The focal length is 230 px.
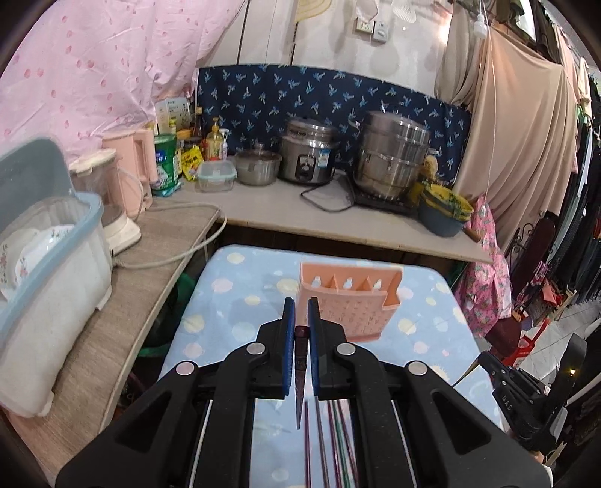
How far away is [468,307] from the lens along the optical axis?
84.1 cm

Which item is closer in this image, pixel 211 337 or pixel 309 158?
pixel 211 337

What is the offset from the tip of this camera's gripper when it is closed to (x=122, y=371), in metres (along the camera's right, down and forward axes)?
(-0.266, 0.157, 0.094)

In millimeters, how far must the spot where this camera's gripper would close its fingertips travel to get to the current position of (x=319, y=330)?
41

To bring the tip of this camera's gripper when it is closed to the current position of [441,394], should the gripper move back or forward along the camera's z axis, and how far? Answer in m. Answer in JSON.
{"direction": "back", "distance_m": 0.085}

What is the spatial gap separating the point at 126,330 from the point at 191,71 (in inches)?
42.76

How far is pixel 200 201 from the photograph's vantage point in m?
0.717

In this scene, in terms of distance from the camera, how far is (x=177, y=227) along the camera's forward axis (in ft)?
1.753

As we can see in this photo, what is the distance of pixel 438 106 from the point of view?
0.888 meters

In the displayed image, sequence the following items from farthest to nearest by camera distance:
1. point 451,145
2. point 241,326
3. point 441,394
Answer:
1. point 451,145
2. point 241,326
3. point 441,394

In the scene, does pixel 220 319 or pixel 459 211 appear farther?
pixel 459 211

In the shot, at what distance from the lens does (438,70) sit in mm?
850

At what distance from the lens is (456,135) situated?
90.6 centimetres

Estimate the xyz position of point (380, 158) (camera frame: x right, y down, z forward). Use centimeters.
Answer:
(28.2, -30.0, 75.0)

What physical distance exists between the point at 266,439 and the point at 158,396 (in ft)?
1.051

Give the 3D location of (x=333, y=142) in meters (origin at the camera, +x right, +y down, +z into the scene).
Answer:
(0.131, -0.410, 0.867)

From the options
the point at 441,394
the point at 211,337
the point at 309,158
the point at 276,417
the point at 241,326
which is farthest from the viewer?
the point at 309,158

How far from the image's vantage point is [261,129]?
1071mm

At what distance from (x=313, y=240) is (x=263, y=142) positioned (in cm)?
68.3

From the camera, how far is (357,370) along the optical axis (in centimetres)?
6.2

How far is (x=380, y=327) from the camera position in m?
0.408

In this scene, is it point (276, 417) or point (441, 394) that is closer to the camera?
point (441, 394)

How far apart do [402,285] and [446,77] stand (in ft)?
3.853

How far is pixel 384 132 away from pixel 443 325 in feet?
2.109

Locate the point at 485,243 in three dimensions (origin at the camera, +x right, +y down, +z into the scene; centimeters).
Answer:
(86.5, -0.1, 83.1)

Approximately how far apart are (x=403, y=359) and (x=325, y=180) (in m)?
0.758

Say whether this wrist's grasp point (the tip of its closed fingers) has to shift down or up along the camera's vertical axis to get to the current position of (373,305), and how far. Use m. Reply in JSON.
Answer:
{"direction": "down", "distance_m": 0.067}
